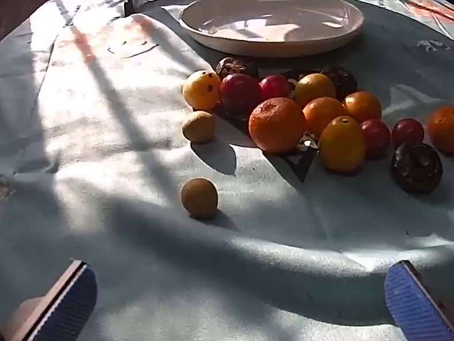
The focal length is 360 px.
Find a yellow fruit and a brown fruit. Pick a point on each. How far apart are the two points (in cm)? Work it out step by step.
Yellow fruit: at (202, 88), depth ≈ 32.9 cm
Brown fruit: at (199, 195), depth ≈ 23.8 cm
Gap in the image plane ≈ 9.2 cm
Depth gap = 32.9 − 23.8 = 9.1 cm
Straight-line distance = √(gap in the image plane² + depth gap²) = √(9.2² + 9.1²) = 12.9 cm
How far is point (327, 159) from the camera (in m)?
0.26
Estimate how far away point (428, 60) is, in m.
0.40
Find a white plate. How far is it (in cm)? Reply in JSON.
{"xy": [269, 22], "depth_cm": 49.7}
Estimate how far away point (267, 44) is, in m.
0.37
